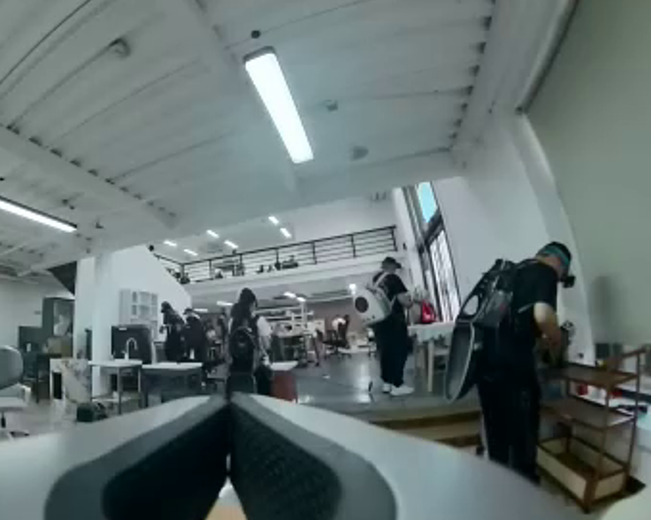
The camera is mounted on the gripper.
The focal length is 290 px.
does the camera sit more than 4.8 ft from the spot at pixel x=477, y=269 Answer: Yep
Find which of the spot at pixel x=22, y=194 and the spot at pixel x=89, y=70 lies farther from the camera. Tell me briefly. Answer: Looks like the spot at pixel x=22, y=194.
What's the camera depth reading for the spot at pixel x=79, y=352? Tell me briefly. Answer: Roughly 11.6 ft.
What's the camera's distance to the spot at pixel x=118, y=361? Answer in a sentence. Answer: That's 10.4 ft.
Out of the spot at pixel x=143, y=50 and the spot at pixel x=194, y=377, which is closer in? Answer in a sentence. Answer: The spot at pixel x=143, y=50 is closer to the camera.
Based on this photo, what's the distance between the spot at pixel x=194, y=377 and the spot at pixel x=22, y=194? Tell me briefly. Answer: About 10.4 ft.
